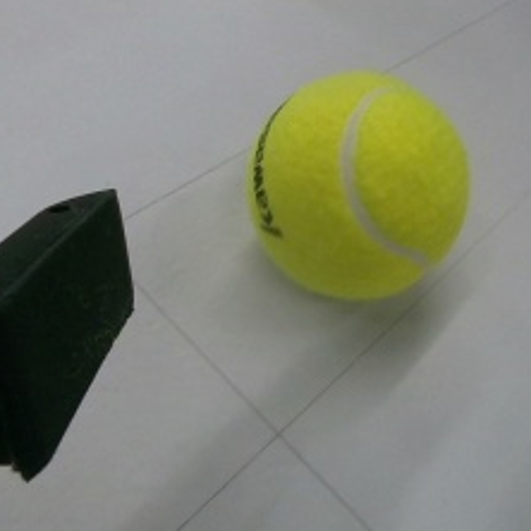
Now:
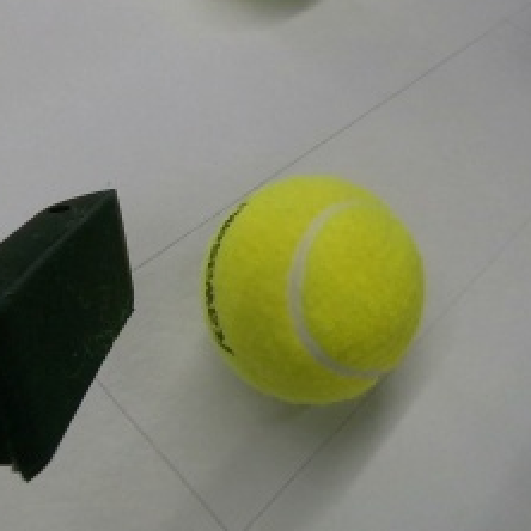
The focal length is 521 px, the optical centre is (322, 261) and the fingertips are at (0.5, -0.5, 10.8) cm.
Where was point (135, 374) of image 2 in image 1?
[176, 281]
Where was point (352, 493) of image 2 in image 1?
[397, 396]
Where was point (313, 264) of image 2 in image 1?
[365, 133]
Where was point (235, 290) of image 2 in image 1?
[286, 164]
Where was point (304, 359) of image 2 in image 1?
[356, 231]
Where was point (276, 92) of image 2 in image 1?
[310, 45]
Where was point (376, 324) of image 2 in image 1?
[427, 197]
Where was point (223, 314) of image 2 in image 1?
[273, 192]
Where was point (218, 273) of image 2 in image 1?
[269, 153]
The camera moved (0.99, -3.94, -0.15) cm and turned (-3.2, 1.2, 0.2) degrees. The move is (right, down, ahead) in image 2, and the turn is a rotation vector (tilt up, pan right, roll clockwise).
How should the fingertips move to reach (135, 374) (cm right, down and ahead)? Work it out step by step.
Same point in image 1: (176, 281)
Lens distortion: small
Corrected for the turn = (176, 281) rotated by (3.2, -1.2, -0.2) degrees = (164, 252)
Parallax in y = 252 − 374 = -122 px
Pixels from centre = 252 − 261 = -9 px
Depth = (focal length × move down − pixels from centre × move ahead) ÷ parallax = (521 × (-3.94) − (-9) × (-0.15)) ÷ (-122) = (-2052.74 − 1.35) ÷ (-122) = -2054.09 ÷ (-122) = 16.8 cm
Right of the camera = (x − centre x) × depth ÷ focal length = (135 − 322) × 16.8 ÷ 521 = -6.0 cm
Down from the camera = (y − centre y) × depth ÷ focal length = (374 − 261) × 16.8 ÷ 521 = 3.6 cm
Offset = (right, down, depth) − fingertips = (-6.0, 3.6, 16.8) − (0.5, -0.5, 10.8) = (-6.5, 4.1, 6.0) cm
Between the fingers? no
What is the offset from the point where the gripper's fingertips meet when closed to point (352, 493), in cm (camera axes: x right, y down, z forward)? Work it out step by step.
Same point in image 1: (397, 396)
Lens distortion: small
Corrected for the turn = (397, 396) rotated by (3.2, -1.2, -0.2) degrees = (385, 365)
Parallax in y = 365 − 493 = -128 px
Pixels from centre = 365 − 261 = 104 px
Depth = (focal length × move down − pixels from centre × move ahead) ÷ parallax = (521 × (-3.94) − 104 × (-0.15)) ÷ (-128) = (-2052.74 − (-15.6)) ÷ (-128) = -2037.14 ÷ (-128) = 15.9 cm
Right of the camera = (x − centre x) × depth ÷ focal length = (352 − 322) × 15.9 ÷ 521 = 0.9 cm
Down from the camera = (y − centre y) × depth ÷ focal length = (493 − 261) × 15.9 ÷ 521 = 7.1 cm
Offset = (right, down, depth) − fingertips = (0.9, 7.1, 15.9) − (0.5, -0.5, 10.8) = (0.4, 7.6, 5.1) cm
Between the fingers? no
